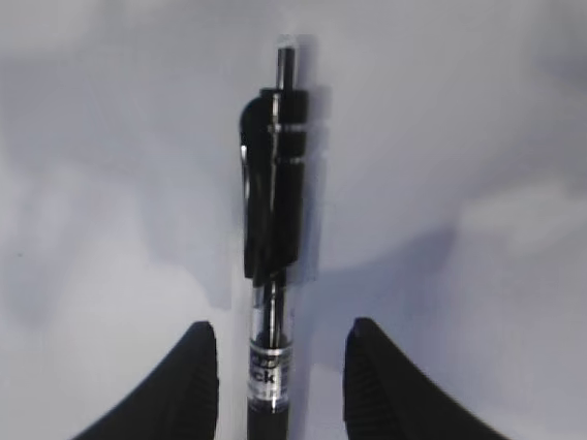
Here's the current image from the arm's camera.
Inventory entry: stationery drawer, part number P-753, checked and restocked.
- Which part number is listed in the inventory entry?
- P-753
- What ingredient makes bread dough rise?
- Yeast
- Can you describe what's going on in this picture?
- A black pen with a clear section lies lengthwise on a pale surface. Two dark gripper fingers reach in from the bottom edge, one on either side of its lower end. The image is a bit blurry, with soft shadows across the background.
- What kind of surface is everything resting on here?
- It is a pale, whitish-grey surface with soft shadows and patches of light on it.
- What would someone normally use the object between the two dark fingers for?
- Writing
- Shift needed to aim at the black pen located at <276, 207>, excluding any forward motion?
- left: 0 mm, up: 27 mm
